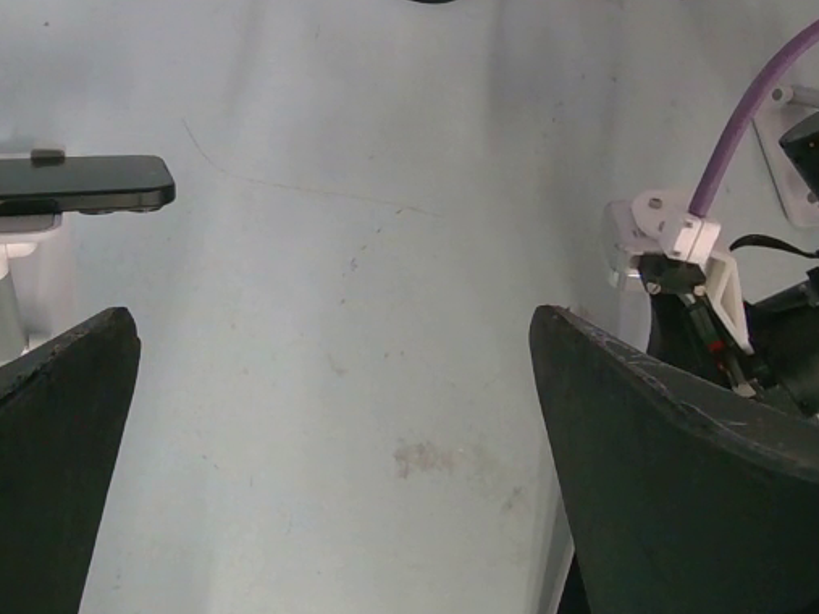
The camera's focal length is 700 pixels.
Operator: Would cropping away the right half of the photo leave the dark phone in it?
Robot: yes
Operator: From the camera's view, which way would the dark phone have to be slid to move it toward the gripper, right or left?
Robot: right
